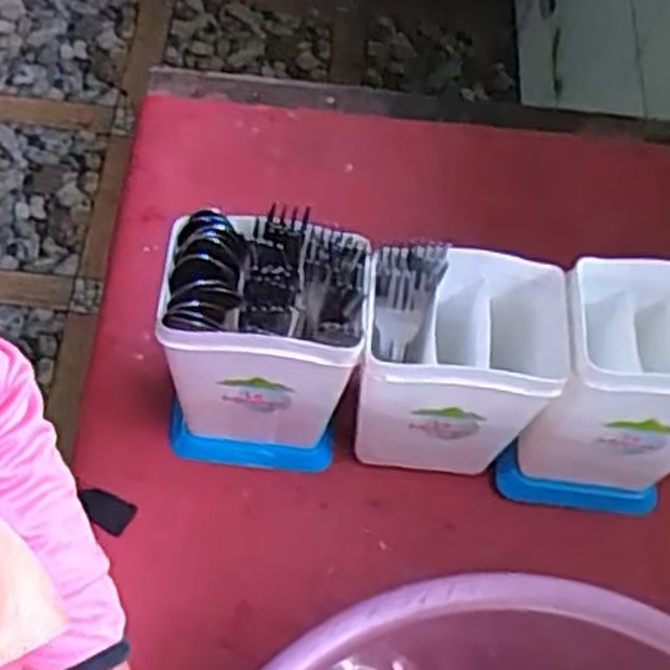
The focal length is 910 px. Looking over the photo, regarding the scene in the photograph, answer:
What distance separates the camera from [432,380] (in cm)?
54.3

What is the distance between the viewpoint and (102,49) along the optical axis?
180.2 cm

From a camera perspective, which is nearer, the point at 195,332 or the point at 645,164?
the point at 195,332

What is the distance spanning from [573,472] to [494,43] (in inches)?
54.14

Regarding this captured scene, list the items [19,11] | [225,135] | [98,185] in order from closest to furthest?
[225,135]
[98,185]
[19,11]

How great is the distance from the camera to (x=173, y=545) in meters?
0.62

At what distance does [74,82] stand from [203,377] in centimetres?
134.4

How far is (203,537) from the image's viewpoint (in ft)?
2.04

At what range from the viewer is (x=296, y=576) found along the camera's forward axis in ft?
2.02

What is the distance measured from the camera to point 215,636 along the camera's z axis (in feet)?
1.90

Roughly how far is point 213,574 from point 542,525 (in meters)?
0.24

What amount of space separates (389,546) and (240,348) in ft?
0.66

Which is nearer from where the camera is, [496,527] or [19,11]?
[496,527]

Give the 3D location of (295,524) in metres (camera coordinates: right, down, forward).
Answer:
(-0.029, 0.135, 0.638)

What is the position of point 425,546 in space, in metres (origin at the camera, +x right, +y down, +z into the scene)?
(0.064, 0.151, 0.642)

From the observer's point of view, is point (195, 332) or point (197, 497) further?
point (197, 497)

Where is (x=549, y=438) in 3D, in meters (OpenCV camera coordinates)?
(0.141, 0.069, 0.605)

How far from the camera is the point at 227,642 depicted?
1.896ft

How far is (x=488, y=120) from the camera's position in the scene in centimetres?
88.0

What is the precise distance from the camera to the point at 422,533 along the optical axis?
25.45 inches

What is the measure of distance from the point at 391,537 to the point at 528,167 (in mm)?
394

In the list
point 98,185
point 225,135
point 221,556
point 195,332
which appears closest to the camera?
point 195,332

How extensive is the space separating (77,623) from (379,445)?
0.31 metres
